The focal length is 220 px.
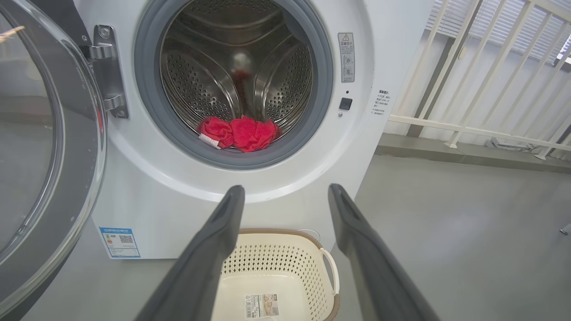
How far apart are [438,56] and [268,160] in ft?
4.73

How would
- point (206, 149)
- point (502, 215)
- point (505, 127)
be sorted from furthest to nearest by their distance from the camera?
point (505, 127)
point (502, 215)
point (206, 149)

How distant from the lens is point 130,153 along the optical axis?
408mm

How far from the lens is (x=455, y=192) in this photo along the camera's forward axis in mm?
1201

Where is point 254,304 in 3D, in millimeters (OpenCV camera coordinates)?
(-81, 328, 532)

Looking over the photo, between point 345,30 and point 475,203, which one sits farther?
point 475,203

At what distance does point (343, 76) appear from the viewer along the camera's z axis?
39.7cm

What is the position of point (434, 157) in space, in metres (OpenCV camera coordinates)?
(1.016, -0.107, 1.477)

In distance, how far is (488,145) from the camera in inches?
63.64

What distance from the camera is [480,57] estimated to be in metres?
1.26

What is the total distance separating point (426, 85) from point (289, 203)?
141.4 centimetres

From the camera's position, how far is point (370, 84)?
0.40m

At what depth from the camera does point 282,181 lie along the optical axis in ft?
1.66

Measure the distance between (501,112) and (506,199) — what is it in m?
0.67

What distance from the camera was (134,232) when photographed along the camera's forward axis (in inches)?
19.93

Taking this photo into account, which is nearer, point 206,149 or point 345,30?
point 345,30

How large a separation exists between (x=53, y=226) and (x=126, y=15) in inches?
11.97

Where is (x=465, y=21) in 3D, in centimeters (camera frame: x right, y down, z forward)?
(97.6, -82.8, 112.1)

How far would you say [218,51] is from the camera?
68.4 centimetres

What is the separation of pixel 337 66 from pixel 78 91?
14.47 inches

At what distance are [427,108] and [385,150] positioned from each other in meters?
0.40

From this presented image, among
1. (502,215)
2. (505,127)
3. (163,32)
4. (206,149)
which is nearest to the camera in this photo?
(163,32)

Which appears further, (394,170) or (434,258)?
(394,170)
